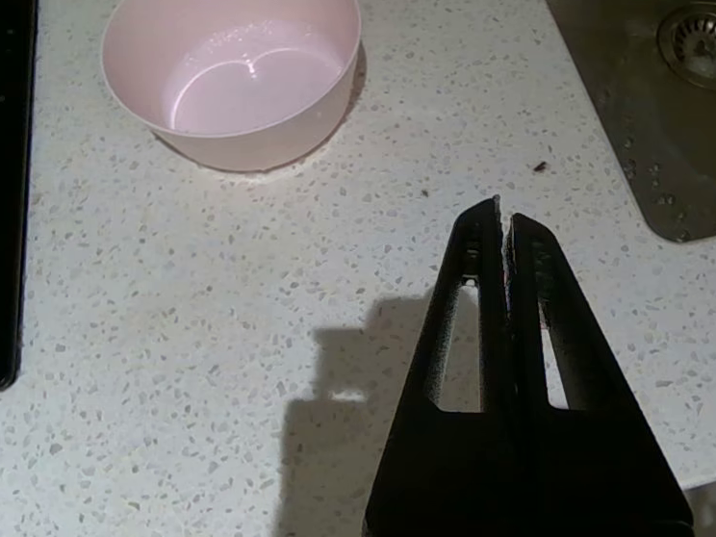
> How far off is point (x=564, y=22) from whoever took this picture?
0.617 m or so.
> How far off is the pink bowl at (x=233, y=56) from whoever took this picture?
Roughly 0.343 m from the viewpoint.
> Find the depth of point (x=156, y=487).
Roughly 0.262 m from the viewpoint.
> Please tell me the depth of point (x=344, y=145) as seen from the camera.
It's roughly 0.316 m from the lens.
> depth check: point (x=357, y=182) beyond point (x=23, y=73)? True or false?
False
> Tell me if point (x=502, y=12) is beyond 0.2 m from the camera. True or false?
True
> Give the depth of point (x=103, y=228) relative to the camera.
Somewhere near 0.316 m.
